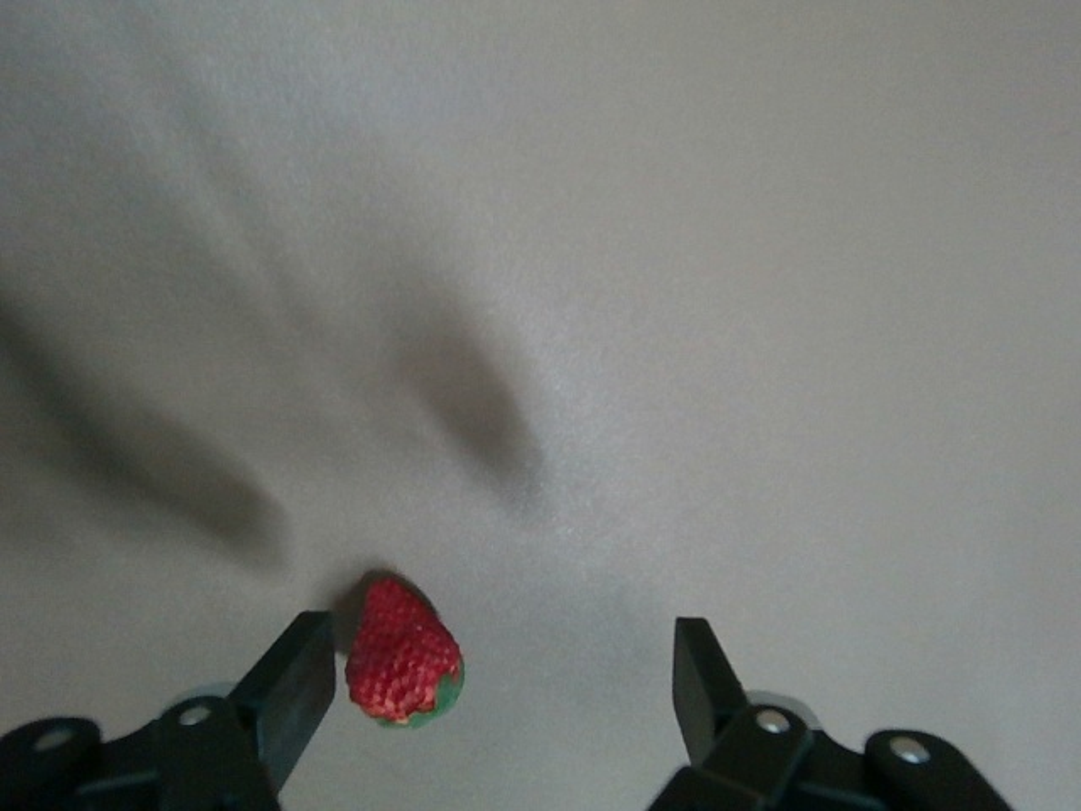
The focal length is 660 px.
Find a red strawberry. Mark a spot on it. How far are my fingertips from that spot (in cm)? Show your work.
Where the fingertips would meet: pixel (504, 660), depth ≈ 16.4 cm
Red strawberry: pixel (402, 668), depth ≈ 15.4 cm
Ahead = object depth − fingertip depth = 15.4 − 16.4 = -1.0 cm
Right of the fingertips ≈ -2.3 cm
Down from the fingertips ≈ -0.2 cm
Straight-line distance = √(ahead² + right² + down²) = √((-1.0)² + (-2.3)² + (-0.2)²) = 2.5 cm
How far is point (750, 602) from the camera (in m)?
0.234
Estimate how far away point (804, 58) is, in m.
0.177
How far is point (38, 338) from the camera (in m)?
0.140
